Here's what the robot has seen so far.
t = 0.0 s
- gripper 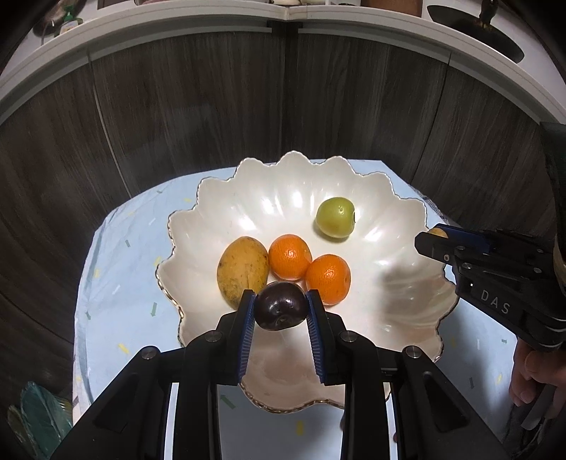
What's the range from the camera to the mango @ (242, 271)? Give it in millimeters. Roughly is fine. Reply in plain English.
In camera coordinates, the mango @ (242, 271) has a depth of 190 millimetres.
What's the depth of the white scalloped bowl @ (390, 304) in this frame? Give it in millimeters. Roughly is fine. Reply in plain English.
The depth of the white scalloped bowl @ (390, 304) is 202 millimetres.
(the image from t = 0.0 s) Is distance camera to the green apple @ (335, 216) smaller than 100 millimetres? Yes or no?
no
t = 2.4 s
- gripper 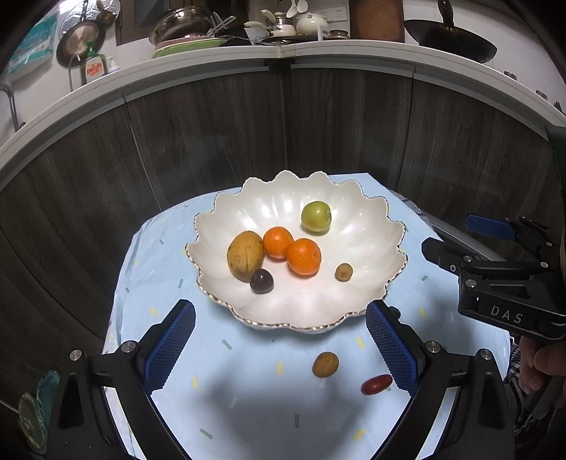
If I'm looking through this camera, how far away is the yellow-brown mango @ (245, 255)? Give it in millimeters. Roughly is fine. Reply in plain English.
Along the camera's viewing axis, the yellow-brown mango @ (245, 255) is 278 millimetres out.
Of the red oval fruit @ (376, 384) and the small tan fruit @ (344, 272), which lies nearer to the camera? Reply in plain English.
Weighing the red oval fruit @ (376, 384) against the small tan fruit @ (344, 272) for camera distance, the nearer is the red oval fruit.
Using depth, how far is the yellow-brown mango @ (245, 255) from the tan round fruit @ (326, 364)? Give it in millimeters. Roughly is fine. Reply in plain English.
From the yellow-brown mango @ (245, 255) to the tan round fruit @ (326, 364) it is 165 millimetres.
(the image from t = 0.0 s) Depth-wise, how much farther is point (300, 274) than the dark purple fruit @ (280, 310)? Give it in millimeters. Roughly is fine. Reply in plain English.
Along the viewing axis, point (300, 274) lies beyond the dark purple fruit @ (280, 310) by 99 millimetres.
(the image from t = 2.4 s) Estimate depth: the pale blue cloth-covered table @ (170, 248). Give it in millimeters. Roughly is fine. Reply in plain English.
Along the camera's viewing axis, the pale blue cloth-covered table @ (170, 248) is 345 millimetres out.
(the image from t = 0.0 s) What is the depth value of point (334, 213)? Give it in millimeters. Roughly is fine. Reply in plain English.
The depth at point (334, 213) is 233 millimetres.
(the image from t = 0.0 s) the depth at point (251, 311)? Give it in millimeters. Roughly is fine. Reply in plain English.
The picture puts point (251, 311) at a depth of 102 millimetres.
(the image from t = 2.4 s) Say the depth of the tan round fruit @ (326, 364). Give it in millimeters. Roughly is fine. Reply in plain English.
The distance between the camera and the tan round fruit @ (326, 364) comes out to 186 millimetres.
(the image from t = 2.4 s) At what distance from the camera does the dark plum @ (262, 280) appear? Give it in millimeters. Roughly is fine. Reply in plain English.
The depth of the dark plum @ (262, 280) is 260 millimetres.
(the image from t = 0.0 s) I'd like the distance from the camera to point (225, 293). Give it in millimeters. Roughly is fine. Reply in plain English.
The depth of point (225, 293) is 186 millimetres.
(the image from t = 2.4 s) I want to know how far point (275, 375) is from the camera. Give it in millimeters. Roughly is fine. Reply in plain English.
The distance between the lens and point (275, 375) is 198 millimetres.
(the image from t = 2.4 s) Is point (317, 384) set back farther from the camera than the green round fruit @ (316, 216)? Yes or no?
no
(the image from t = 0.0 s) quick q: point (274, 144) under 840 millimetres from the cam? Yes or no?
yes
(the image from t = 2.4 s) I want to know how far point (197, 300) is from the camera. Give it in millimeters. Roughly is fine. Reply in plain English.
Looking through the camera, point (197, 300) is about 271 millimetres away.
